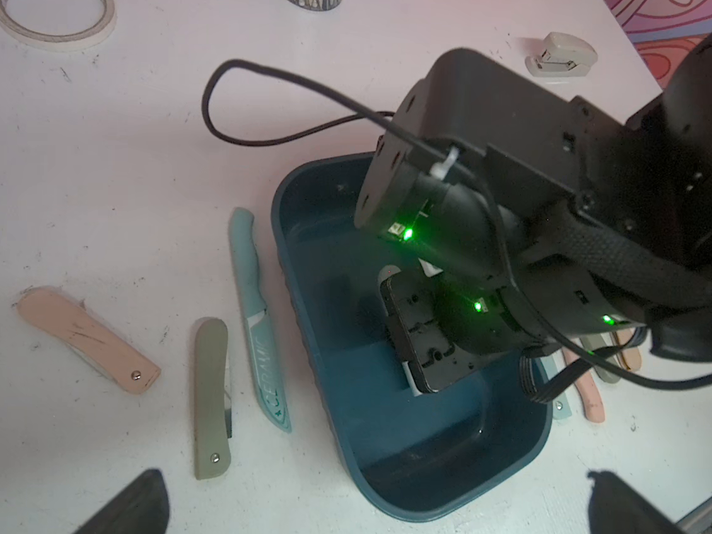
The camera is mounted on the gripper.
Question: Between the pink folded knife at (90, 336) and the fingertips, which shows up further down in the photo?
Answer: The fingertips are further down in the photo.

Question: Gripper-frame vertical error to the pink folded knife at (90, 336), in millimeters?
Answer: You'd move 86 mm down.

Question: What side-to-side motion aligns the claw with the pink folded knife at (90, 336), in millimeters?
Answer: I'd say 188 mm left.

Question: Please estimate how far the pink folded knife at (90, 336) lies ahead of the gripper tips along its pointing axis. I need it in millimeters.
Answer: 166 mm from the fingertips.

